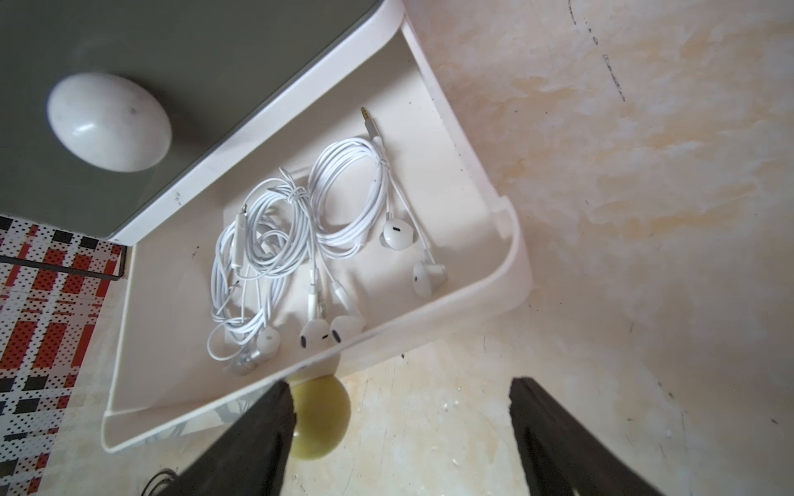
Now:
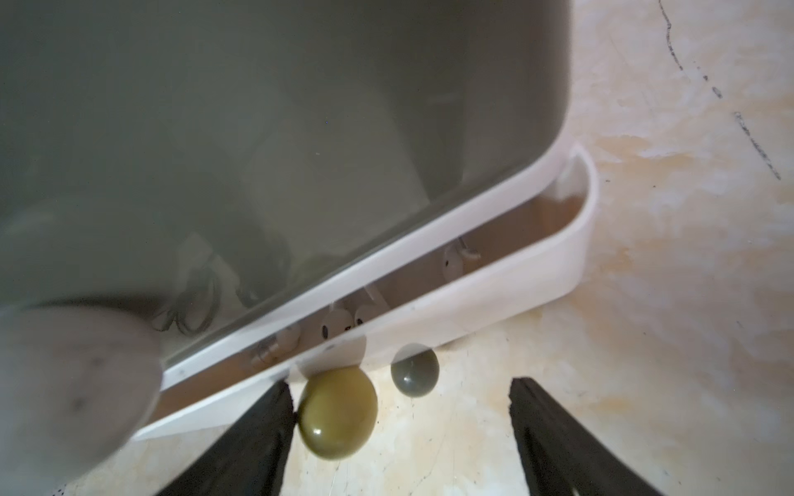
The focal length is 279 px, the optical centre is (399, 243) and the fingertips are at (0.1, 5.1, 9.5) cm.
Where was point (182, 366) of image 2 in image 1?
[178, 187]
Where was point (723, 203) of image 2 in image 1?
[588, 120]
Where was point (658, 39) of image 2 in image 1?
[563, 1]
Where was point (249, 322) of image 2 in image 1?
[224, 141]
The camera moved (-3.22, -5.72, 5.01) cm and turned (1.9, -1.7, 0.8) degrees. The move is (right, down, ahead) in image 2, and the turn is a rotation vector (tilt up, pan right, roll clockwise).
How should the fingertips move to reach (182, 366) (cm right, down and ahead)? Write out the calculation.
Match in image 1: (178, 187)
Lens distortion: small
With the camera's turn undone = (178, 187) rotated by (-1.9, 1.7, -0.8) degrees = (192, 201)
Parallax in y = 201 - 366 = -165 px
Pixels from centre = 201 - 243 = -42 px
Depth = (focal length · move down - pixels from centre · move ahead) / parallax = (279 · (-5.72) - (-42) · 5.01) / (-165) = (-1595.88 - (-210.42)) / (-165) = -1385.46 / (-165) = 8.4 cm
Right of the camera ≈ -6.6 cm
Down from the camera ≈ 3.5 cm
Offset = (right, down, depth) - fingertips = (-6.6, 3.5, 8.4) - (0.1, 5.1, 9.5) = (-6.7, -1.6, -1.1) cm
Between the fingers? no
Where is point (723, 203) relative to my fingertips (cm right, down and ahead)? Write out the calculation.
Match in image 1: (588, 120)
Lens distortion: small
With the camera's turn undone = (588, 120) rotated by (-1.9, 1.7, -0.8) degrees = (596, 126)
Parallax in x = 596 - 723 = -127 px
Pixels from centre = 596 - 399 = 197 px
Depth = (focal length · move right - pixels from centre · move ahead) / parallax = (279 · (-3.22) - 197 · 5.01) / (-127) = (-898.38 - 986.97) / (-127) = -1885.35 / (-127) = 14.8 cm
Right of the camera ≈ 17.3 cm
Down from the camera ≈ -2.0 cm
Offset = (right, down, depth) - fingertips = (17.3, -2.0, 14.8) - (0.1, 5.1, 9.5) = (17.2, -7.1, 5.3) cm
Between the fingers? no
